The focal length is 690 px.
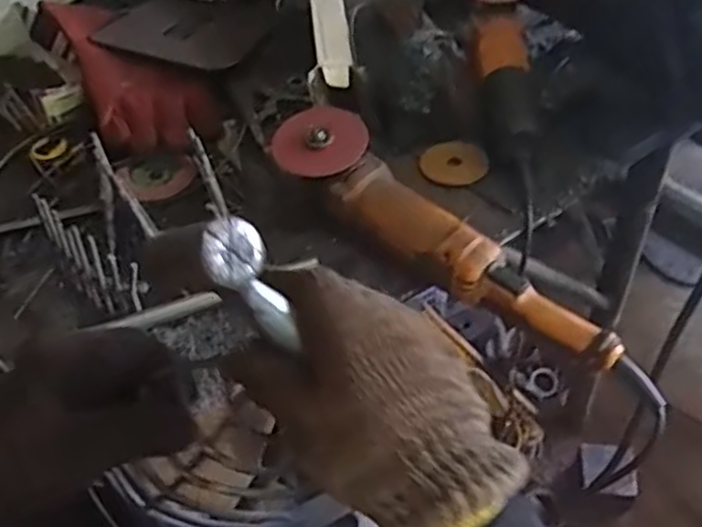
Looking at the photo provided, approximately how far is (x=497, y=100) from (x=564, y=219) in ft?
3.913

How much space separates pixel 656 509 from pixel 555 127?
0.950 m

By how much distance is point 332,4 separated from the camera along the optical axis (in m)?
0.912

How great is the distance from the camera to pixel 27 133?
0.869 metres

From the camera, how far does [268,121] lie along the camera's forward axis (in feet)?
2.780

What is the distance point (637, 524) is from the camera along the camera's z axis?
53.75 inches

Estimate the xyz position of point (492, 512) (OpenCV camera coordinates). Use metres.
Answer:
(0.059, 0.104, 0.288)

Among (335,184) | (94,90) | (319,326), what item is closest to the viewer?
(319,326)

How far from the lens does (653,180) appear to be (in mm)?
946

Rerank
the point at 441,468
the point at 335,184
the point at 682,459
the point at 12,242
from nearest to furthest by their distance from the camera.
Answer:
the point at 441,468
the point at 335,184
the point at 12,242
the point at 682,459

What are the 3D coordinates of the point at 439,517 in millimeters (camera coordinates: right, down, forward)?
(36, 105, 285)

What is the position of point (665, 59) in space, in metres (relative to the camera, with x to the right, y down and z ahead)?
(0.321, -0.208, 0.705)

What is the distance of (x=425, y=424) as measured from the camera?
0.304 metres

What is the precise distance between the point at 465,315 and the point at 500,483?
136.1cm

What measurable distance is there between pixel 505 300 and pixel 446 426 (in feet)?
1.069

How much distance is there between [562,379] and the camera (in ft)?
4.888

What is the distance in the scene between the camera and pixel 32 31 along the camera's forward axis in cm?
95.7

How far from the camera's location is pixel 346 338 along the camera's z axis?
1.037 feet

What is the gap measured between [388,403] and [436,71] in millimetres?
537

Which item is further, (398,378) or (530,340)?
(530,340)

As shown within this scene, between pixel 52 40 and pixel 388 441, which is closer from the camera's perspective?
pixel 388 441

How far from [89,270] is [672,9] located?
0.615 metres

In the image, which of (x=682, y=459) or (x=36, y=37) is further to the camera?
(x=682, y=459)
